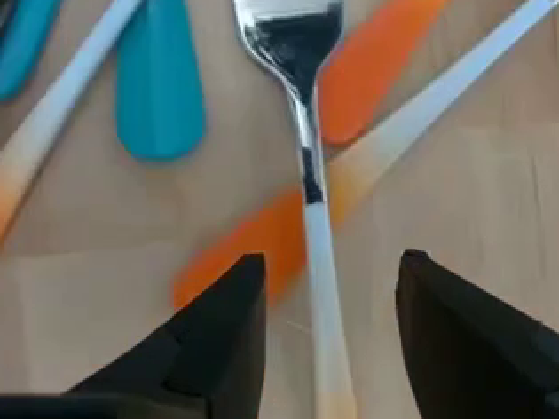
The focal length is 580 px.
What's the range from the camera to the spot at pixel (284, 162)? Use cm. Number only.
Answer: 13.3
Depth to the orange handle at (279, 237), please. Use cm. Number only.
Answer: 13.3
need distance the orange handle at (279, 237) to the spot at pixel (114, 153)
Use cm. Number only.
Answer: 4.2
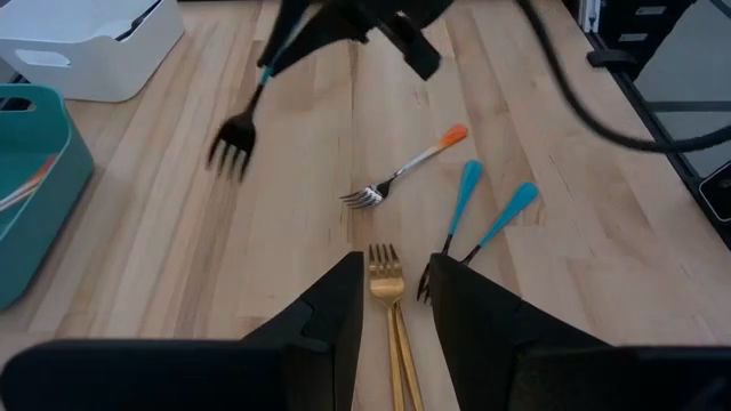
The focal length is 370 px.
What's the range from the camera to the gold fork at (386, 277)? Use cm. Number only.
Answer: 29.3
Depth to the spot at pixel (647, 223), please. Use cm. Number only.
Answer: 34.2
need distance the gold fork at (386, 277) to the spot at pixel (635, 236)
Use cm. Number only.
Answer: 23.4
